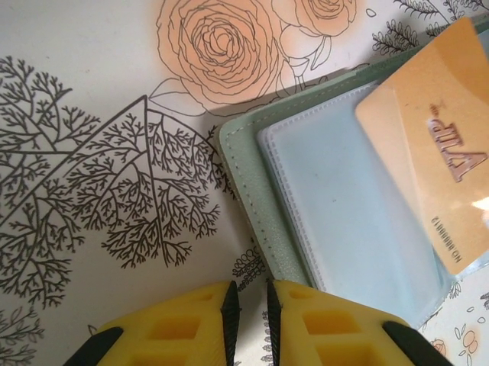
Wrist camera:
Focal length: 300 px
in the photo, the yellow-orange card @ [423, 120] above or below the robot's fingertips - above
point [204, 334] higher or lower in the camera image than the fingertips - lower
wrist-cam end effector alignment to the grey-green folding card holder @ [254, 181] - right by 0.000 m / up by 0.034 m
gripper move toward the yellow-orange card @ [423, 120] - right by 0.061 m / up by 0.046 m / forward by 0.035 m
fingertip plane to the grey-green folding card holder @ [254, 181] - 0.010 m
